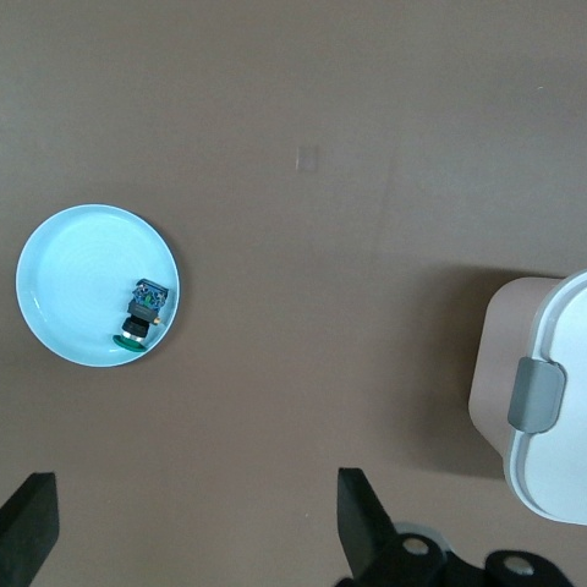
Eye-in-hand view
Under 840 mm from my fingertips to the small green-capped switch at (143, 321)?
yes
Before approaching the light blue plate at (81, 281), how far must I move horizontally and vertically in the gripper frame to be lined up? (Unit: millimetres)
161 mm left and 48 mm up
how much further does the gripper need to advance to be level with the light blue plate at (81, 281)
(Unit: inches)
15.2 in
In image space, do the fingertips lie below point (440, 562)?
no
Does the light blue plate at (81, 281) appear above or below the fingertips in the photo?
above
